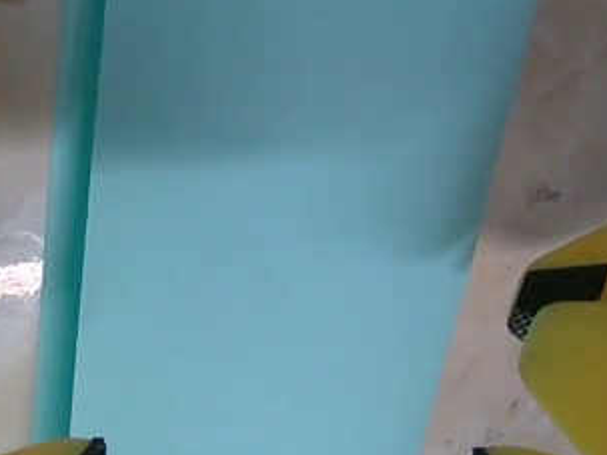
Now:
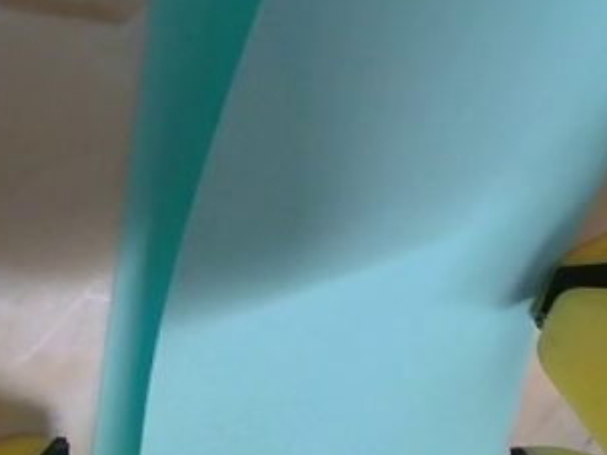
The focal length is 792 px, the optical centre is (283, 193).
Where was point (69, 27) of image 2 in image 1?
out of view
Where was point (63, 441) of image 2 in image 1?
on the gripper
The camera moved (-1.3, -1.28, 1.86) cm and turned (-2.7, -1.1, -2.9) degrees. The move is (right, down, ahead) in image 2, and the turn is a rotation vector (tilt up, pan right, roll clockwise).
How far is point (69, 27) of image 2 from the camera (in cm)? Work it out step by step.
In image 1: out of view, so can't triangulate
Depth ≈ 7.3 cm
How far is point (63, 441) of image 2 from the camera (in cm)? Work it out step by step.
In image 1: it moves with the camera, so can't triangulate
Depth ≈ 9.0 cm
